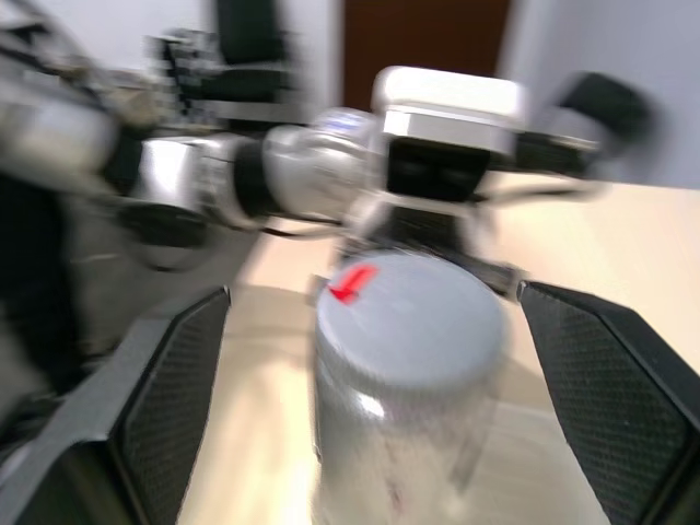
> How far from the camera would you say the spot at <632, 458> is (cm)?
6.5 cm or so.
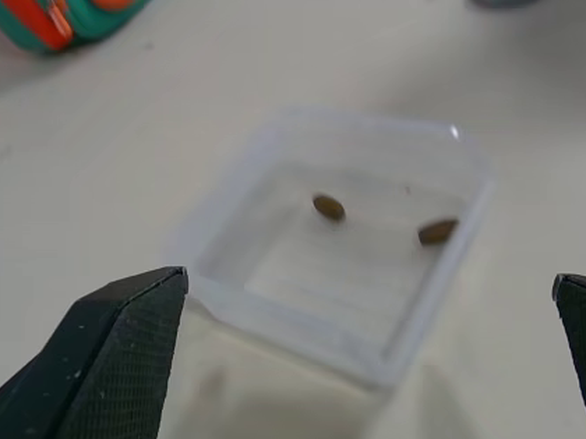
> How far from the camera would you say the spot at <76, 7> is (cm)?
47.1 cm or so.
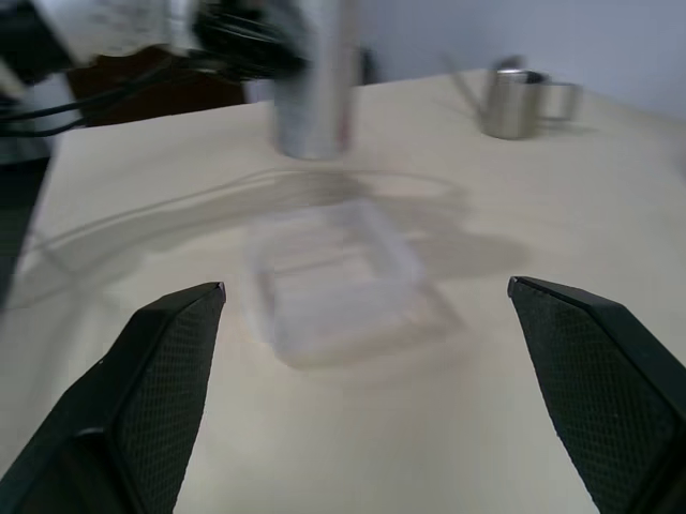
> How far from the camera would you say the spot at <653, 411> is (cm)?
5.9 cm or so.
